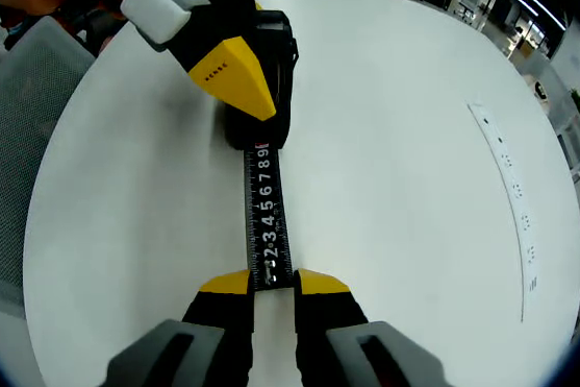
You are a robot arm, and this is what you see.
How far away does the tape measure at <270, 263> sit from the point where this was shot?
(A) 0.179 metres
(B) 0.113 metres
(B) 0.113 metres
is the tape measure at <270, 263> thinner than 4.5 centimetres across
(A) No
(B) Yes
(B) Yes
